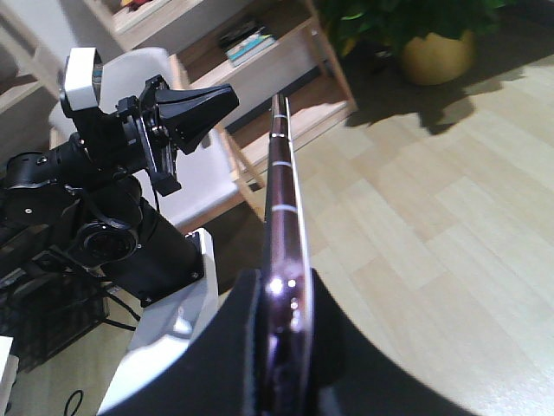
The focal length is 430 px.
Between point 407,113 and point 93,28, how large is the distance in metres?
1.270

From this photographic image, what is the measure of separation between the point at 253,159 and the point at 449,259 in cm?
99.2

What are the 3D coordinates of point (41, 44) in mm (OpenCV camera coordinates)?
(-875, -548, 1581)

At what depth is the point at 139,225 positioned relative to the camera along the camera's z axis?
45.9 cm

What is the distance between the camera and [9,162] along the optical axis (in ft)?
1.328

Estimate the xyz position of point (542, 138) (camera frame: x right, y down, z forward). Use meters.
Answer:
(0.846, -0.179, 1.396)

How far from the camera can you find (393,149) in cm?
165.9

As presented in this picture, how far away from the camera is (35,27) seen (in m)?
1.578

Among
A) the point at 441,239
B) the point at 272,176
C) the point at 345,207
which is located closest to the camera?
the point at 272,176

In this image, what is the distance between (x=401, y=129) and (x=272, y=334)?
1.716 m

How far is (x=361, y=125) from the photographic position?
182.8 centimetres

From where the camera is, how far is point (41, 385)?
1712 mm

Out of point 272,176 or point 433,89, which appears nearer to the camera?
point 272,176

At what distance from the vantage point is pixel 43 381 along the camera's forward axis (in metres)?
1.719

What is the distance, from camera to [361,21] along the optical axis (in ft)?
4.574

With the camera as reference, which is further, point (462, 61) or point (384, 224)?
point (462, 61)

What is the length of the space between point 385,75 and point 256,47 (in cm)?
67.9
